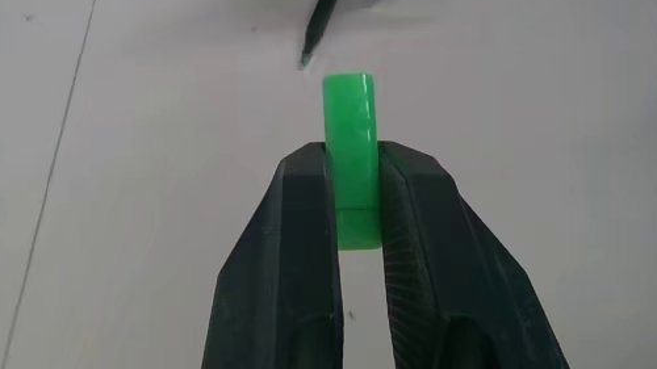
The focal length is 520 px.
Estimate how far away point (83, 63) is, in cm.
33.8
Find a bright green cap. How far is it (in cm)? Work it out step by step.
Pixel: (348, 91)
Opposite edges: (347, 73), (358, 249)
Size in the image = sqrt((358 - 347)^2 + (249 - 73)^2) = 176 px
Physical size ≈ 3.2 cm
Depth = focal length * physical size / size in the image = 520 * 3.2 / 176 = 9.5 cm
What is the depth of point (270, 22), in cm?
31.2
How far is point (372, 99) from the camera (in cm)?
9.7
